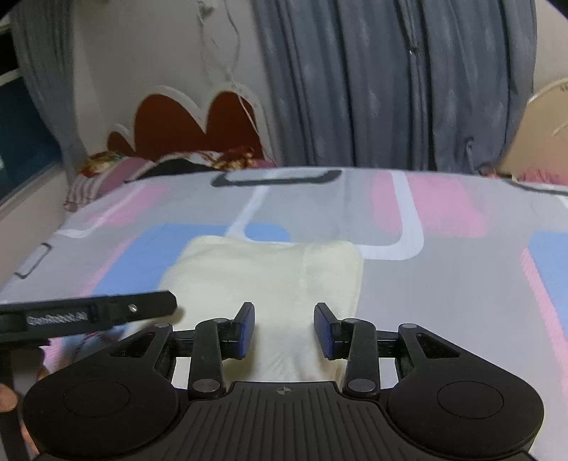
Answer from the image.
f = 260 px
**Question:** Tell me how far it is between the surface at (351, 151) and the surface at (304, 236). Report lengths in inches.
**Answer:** 40.0 in

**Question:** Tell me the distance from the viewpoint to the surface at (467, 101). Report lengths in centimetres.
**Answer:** 81.0 cm

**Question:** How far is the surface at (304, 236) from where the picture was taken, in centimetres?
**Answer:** 30.1 cm

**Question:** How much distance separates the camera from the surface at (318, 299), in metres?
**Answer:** 0.185 m

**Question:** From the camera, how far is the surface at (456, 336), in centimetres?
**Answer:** 15.9 cm

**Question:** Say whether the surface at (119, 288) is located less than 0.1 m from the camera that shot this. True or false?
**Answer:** false

